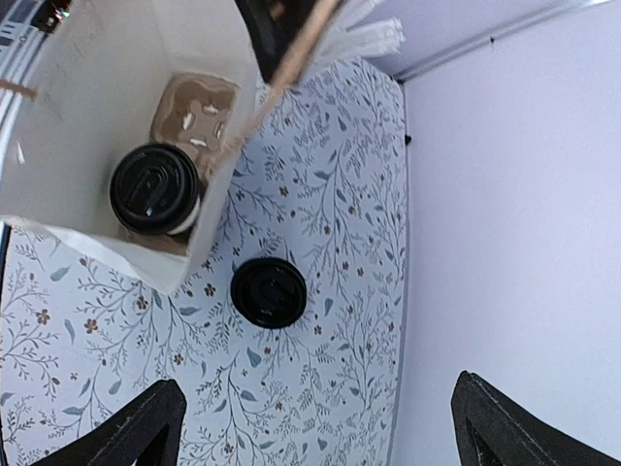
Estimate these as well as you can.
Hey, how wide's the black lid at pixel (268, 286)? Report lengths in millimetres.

~93 mm.

